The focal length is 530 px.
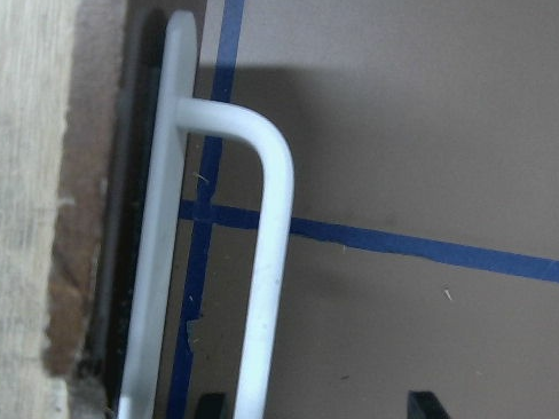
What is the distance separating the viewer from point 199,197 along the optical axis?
26.5 centimetres

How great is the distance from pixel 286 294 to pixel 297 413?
58 millimetres

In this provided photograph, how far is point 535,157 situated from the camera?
0.24 metres

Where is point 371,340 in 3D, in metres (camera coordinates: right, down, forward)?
(0.043, 0.062, 0.248)

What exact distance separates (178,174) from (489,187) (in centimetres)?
16.5

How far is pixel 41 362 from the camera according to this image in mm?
101

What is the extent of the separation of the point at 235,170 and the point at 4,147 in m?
0.12

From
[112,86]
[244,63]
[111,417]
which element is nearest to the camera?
[112,86]

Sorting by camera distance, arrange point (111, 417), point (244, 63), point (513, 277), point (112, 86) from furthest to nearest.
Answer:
1. point (244, 63)
2. point (513, 277)
3. point (111, 417)
4. point (112, 86)

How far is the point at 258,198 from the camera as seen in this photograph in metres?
0.26

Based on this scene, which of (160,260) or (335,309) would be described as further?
(335,309)

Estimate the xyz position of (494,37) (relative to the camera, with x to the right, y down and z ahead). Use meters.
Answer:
(0.096, -0.077, 0.242)

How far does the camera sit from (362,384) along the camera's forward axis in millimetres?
249

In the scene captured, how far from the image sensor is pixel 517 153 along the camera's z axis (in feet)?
0.78

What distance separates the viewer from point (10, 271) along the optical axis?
16.5cm

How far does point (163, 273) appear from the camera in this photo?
0.13 meters

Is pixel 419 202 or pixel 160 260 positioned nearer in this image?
pixel 160 260

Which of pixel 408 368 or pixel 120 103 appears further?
pixel 408 368

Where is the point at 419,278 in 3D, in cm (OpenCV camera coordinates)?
(6.5, 3.2, 24.5)

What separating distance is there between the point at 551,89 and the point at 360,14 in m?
0.09

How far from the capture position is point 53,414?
0.535 ft

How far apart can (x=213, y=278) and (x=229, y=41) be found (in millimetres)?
117
